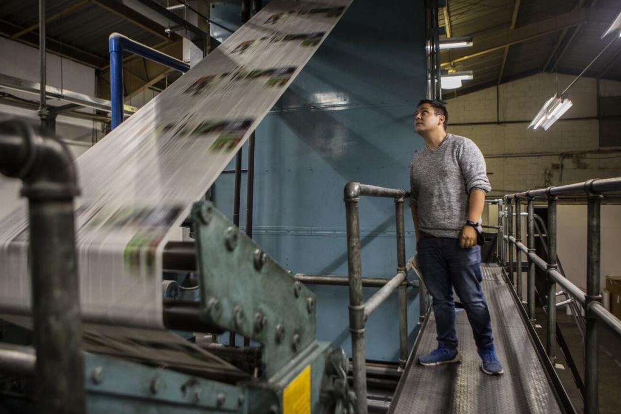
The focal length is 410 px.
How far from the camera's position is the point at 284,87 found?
162cm

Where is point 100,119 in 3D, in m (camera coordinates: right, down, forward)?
(-3.61, -1.49, 6.99)

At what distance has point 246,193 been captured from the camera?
3.40m

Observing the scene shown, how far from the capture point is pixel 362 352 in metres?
1.42

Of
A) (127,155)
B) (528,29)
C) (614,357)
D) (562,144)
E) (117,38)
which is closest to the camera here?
(127,155)

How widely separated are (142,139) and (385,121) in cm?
210

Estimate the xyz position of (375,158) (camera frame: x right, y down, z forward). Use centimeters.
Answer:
(49, -37, 314)

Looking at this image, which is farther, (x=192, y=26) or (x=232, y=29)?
(x=232, y=29)

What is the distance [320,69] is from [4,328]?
2710mm

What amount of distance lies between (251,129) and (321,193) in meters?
1.99

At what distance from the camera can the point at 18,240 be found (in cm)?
86

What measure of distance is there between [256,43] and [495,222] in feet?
28.7

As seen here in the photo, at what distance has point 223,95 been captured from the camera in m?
1.65

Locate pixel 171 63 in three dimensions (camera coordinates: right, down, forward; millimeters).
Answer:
(-944, -979, 2772)

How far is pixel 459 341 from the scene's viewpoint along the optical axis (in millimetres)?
2520

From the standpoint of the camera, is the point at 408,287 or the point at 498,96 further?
the point at 498,96

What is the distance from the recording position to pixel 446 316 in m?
2.10

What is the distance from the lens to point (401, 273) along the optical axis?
1980mm

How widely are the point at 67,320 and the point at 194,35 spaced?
3.03 m

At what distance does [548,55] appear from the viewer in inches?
399

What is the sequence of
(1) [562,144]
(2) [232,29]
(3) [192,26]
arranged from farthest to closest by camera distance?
(1) [562,144]
(2) [232,29]
(3) [192,26]

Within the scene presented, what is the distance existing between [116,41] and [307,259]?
199 cm

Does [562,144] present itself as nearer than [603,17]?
No
